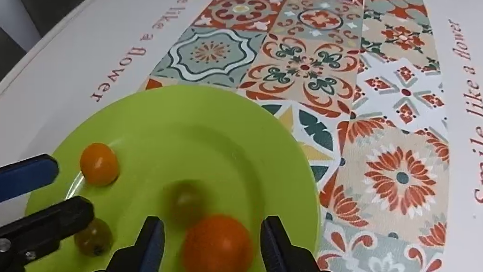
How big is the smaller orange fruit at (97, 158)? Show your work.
Actual span ≈ 3.3 cm
Edges: (93, 143), (104, 185)
Span in pixels = √((104 - 93)² + (185 - 143)²) = 43 px
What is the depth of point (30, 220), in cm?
10.2
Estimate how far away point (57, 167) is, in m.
0.148
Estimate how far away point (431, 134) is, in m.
0.187
